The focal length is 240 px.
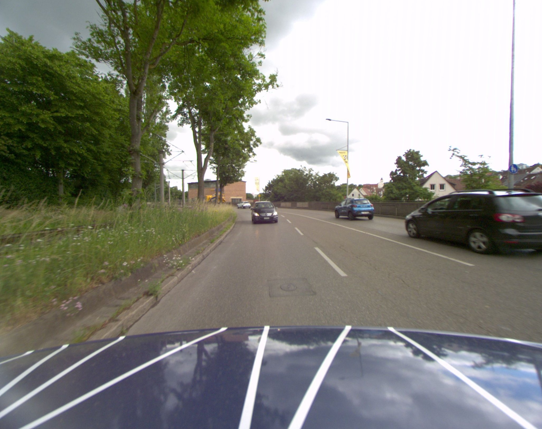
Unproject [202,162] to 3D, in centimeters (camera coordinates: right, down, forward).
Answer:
(-457, -346, 1587)

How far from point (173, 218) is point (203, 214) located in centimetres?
226

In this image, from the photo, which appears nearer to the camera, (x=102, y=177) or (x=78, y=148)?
(x=78, y=148)

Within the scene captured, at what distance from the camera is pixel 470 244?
6365 mm

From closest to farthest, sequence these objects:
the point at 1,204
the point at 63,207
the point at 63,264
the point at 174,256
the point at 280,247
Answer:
the point at 63,264
the point at 174,256
the point at 280,247
the point at 1,204
the point at 63,207

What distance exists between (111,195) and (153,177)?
1767cm

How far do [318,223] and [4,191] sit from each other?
21683 mm

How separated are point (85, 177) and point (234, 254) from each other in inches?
876

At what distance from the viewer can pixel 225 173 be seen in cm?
2884

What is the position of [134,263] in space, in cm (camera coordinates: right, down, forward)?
(-243, 87, 432)

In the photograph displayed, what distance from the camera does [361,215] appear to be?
1476cm

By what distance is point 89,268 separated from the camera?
11.3 ft

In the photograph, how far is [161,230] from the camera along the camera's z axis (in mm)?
5756

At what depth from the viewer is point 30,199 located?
1837cm

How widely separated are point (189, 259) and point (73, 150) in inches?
748

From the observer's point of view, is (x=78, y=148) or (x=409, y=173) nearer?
(x=78, y=148)

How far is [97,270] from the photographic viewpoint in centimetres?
365

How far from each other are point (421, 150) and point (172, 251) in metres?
30.4

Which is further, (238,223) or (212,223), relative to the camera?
(238,223)

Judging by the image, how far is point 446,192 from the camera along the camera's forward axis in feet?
163

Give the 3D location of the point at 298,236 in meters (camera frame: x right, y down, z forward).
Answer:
(1.29, 0.99, 11.21)

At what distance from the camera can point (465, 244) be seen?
21.3ft

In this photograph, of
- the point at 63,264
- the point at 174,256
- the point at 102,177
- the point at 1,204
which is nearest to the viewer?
the point at 63,264
